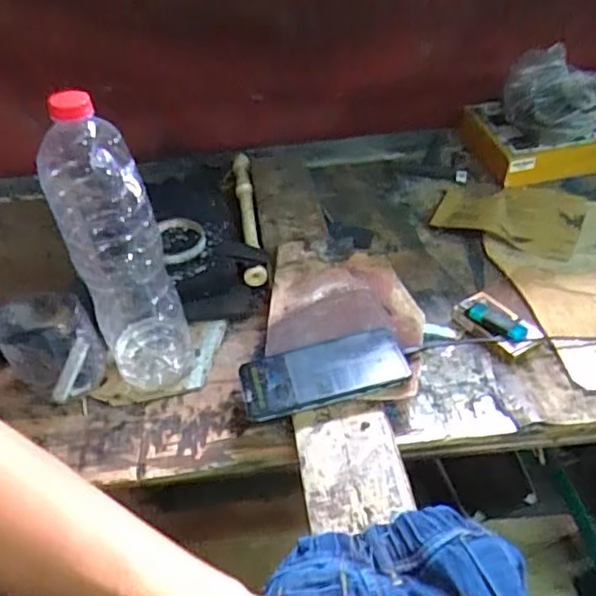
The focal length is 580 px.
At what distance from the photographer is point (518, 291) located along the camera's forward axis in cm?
72.7

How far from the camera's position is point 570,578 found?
4.115ft

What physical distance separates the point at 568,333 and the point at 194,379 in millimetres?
438

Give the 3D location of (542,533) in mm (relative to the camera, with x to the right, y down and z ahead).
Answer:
(565, 544, 1335)

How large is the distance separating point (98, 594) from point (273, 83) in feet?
2.869

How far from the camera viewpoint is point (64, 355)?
61.1 cm

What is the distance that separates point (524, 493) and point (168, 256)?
3.371 feet

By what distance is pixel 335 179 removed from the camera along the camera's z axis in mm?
959

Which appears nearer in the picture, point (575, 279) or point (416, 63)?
point (575, 279)

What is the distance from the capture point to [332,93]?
106.8 cm

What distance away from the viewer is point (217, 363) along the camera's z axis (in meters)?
0.679

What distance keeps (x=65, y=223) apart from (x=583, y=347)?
570 mm

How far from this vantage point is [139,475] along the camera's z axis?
58.5 cm

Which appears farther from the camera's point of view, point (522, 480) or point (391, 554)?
point (522, 480)

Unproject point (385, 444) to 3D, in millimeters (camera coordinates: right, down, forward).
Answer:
(84, 141, 559)

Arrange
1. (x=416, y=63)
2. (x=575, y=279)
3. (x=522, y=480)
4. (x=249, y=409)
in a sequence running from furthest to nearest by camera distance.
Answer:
(x=522, y=480) > (x=416, y=63) > (x=575, y=279) > (x=249, y=409)

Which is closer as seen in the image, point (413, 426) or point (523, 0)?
point (413, 426)

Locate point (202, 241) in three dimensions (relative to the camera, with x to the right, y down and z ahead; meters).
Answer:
(-0.129, -0.077, 0.793)

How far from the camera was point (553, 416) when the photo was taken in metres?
0.597

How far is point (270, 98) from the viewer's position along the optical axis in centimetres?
105.3

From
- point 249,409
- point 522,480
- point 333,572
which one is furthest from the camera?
point 522,480

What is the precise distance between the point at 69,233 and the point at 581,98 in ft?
2.446

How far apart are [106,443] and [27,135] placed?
729 millimetres
